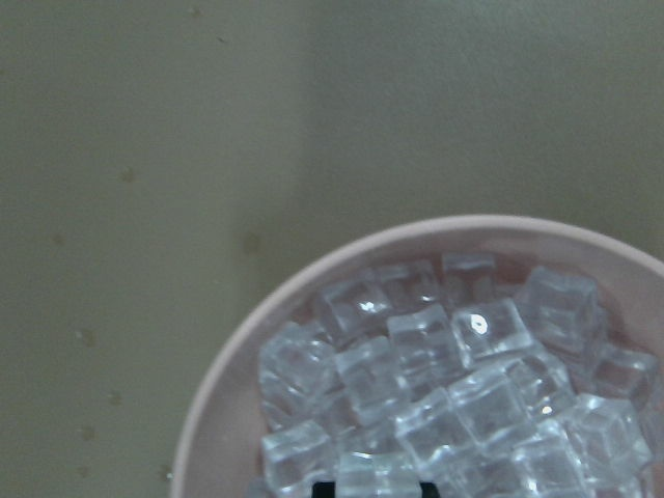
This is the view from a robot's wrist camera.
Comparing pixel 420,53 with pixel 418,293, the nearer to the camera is pixel 418,293.
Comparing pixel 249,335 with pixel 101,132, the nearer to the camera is pixel 249,335.
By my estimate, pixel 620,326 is 187 mm from the camera.
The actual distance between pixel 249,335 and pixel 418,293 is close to 68 mm.
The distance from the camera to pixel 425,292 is 191 mm.
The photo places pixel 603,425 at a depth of 185 mm.
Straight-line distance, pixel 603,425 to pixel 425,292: 85 mm.
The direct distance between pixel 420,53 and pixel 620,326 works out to 155 mm.
